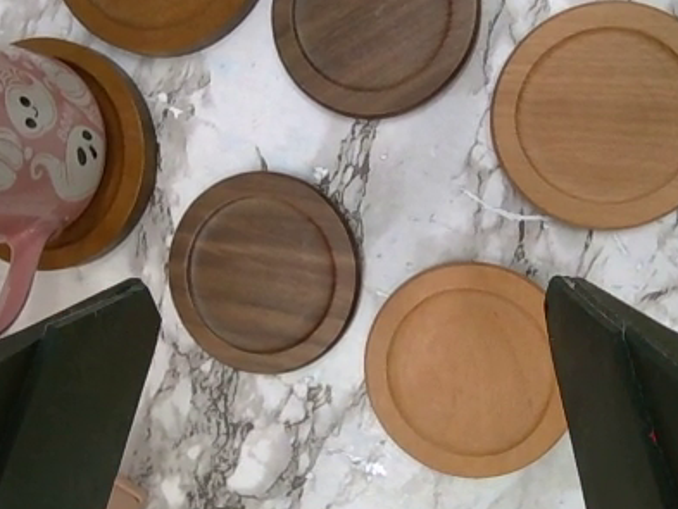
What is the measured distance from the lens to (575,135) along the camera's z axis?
10.25 inches

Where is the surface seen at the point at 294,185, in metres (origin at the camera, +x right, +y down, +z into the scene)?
(-0.019, -0.030, 0.295)

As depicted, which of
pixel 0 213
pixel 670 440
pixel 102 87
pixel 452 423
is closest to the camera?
pixel 670 440

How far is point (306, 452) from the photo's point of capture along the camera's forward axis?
31.2 cm

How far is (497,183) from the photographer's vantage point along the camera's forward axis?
27.6 centimetres

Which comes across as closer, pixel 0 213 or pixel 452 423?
pixel 0 213

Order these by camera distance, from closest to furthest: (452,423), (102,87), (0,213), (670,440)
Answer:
(670,440) < (0,213) < (452,423) < (102,87)

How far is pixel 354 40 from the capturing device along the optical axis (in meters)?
0.281

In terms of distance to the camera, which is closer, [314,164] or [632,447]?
[632,447]

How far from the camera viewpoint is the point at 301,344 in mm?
299

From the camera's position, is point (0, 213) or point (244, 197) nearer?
point (0, 213)

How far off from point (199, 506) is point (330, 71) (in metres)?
0.210

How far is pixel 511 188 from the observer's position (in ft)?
0.902

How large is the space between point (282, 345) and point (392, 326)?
0.051 meters

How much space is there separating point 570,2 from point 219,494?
26.7cm

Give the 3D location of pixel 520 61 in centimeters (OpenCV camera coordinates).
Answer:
(7.2, -7.7, 26.2)

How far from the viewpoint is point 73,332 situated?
0.114 metres

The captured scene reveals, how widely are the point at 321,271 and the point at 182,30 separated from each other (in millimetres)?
124

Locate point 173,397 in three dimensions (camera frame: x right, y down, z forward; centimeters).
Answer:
(-7.7, 6.7, 32.8)

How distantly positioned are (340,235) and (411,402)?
3.03 inches

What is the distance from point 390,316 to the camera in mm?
288

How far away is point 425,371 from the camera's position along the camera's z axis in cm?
28.7

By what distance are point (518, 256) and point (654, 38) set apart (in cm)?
10.0
